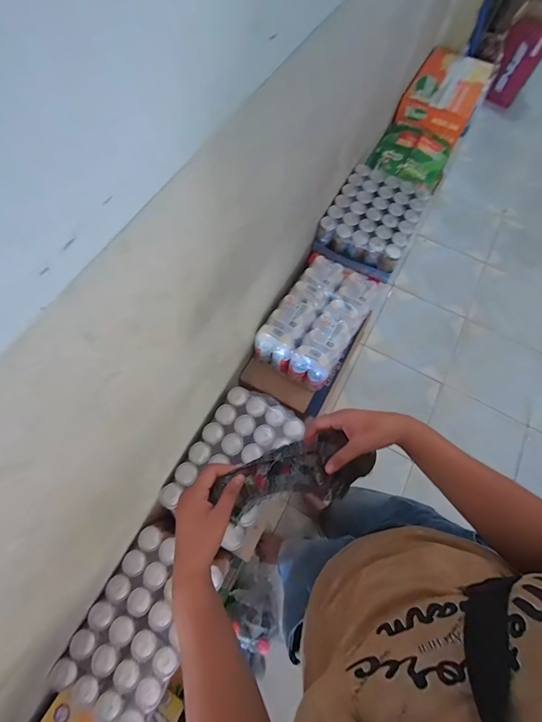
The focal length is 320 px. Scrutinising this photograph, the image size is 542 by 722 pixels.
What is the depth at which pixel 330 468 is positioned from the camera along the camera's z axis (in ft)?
1.478

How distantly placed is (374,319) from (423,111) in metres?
0.871

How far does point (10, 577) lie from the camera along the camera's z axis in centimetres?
37.8

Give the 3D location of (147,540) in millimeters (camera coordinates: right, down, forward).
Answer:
(-297, 431, 766)

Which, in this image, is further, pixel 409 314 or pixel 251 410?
pixel 409 314

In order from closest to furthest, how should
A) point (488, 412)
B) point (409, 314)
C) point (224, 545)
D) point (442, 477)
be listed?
point (442, 477) → point (224, 545) → point (488, 412) → point (409, 314)

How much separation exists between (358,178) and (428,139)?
436mm

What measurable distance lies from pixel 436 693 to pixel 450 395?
4.853 feet

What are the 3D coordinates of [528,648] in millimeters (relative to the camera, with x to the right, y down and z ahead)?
(149, 166, 184)

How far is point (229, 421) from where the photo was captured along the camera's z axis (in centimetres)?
83.2

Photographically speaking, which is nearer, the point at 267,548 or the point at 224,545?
the point at 224,545

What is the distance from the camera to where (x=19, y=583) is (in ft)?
1.303

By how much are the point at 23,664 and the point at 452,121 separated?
6.201ft

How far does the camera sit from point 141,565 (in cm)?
74.7

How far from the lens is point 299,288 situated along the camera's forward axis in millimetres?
905

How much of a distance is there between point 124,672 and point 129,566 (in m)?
0.192

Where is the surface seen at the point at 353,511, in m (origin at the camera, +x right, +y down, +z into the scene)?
(0.184, 0.339, 0.716)

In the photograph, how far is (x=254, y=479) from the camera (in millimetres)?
435

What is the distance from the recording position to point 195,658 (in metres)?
0.335

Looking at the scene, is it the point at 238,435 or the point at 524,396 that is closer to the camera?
the point at 238,435

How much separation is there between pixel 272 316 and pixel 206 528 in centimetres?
59.1

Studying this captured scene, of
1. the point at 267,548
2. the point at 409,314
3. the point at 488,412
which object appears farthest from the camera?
the point at 409,314

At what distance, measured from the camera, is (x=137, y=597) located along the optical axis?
723 millimetres
